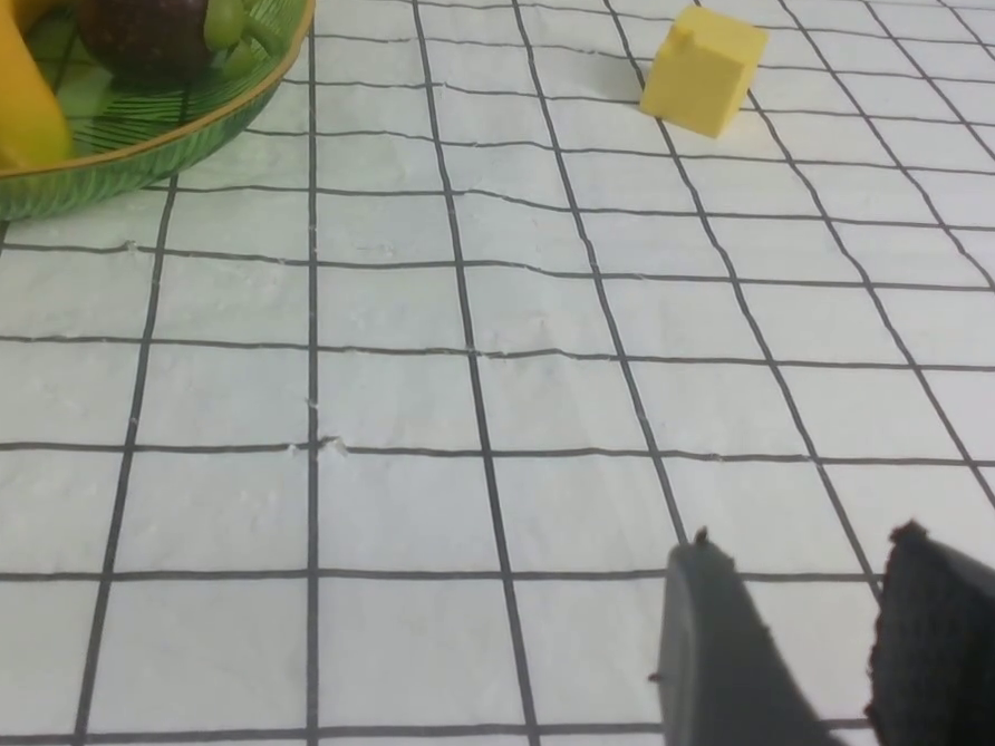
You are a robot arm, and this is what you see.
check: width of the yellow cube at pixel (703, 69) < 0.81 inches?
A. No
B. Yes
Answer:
A. No
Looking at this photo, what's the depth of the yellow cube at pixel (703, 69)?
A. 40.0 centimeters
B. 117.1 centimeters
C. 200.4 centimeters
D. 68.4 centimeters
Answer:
A. 40.0 centimeters
